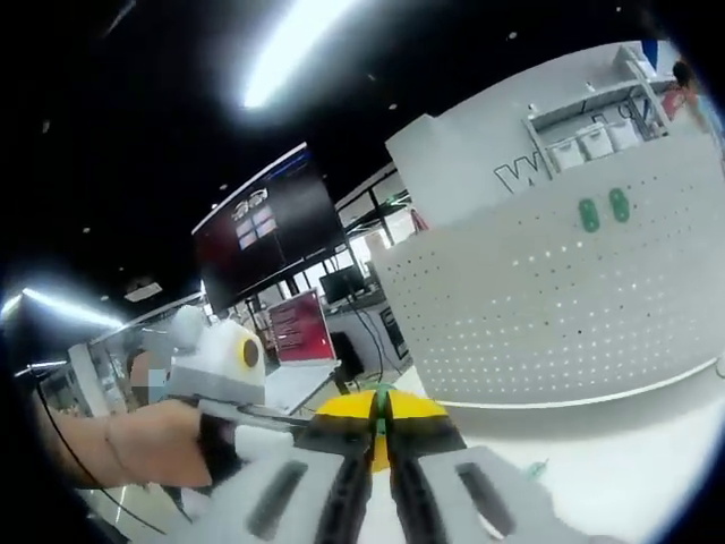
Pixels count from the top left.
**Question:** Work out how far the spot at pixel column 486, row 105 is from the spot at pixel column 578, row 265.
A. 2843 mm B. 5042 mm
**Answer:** A

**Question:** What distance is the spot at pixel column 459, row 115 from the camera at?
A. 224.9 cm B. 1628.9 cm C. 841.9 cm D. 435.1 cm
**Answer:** A

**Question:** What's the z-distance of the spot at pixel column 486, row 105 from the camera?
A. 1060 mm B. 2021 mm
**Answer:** B

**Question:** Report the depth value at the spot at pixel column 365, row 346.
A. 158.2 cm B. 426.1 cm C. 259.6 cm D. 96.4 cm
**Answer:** C

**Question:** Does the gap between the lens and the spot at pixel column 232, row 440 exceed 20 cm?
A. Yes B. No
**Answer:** B

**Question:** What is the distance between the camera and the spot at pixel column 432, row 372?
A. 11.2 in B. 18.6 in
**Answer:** B

